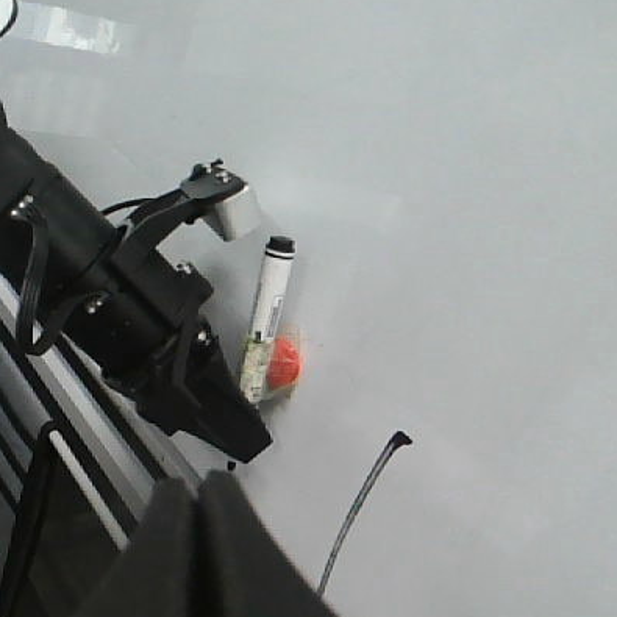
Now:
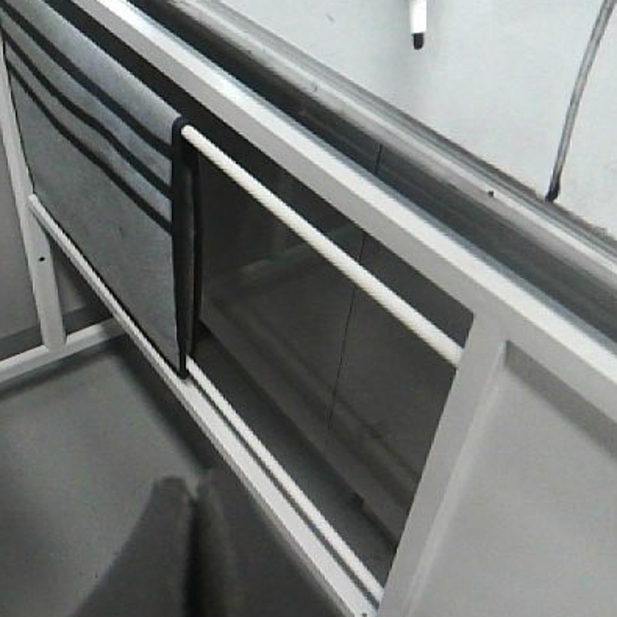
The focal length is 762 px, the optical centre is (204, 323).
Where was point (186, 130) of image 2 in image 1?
[53, 434]
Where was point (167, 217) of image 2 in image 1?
[16, 498]
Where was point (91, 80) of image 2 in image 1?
out of view
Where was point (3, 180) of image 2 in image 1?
out of view
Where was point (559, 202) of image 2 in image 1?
out of view
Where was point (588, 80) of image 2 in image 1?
[341, 546]
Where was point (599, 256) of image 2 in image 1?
out of view
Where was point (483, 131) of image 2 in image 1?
hidden
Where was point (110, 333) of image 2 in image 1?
out of view
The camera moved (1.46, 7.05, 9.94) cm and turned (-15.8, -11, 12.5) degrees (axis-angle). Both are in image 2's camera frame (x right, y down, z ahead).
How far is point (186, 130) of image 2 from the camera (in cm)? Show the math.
Same point in image 1: (53, 434)
Lens distortion: small
Corrected for the turn = (53, 434) rotated by (15.8, 11, -12.5) degrees = (206, 237)
Disparity in y = 237 - 130 = 107 px
Pixels from centre = 237 - 323 = -86 px
Depth = (focal length · move down - pixels from centre · move ahead) / disparity = (762 · 7.05 - (-86) · 9.94) / 107 = (5372.1 - (-854.84)) / 107 = 6226.94 / 107 = 58.2 cm
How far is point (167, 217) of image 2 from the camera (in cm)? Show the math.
Same point in image 1: (16, 498)
Lens distortion: small
Corrected for the turn = (16, 498) rotated by (15.8, 11, -12.5) degrees = (186, 303)
Disparity in y = 303 - 217 = 86 px
Pixels from centre = 303 - 323 = -20 px
Depth = (focal length · move down - pixels from centre · move ahead) / disparity = (762 · 7.05 - (-20) · 9.94) / 86 = (5372.1 - (-198.8)) / 86 = 5570.9 / 86 = 64.8 cm
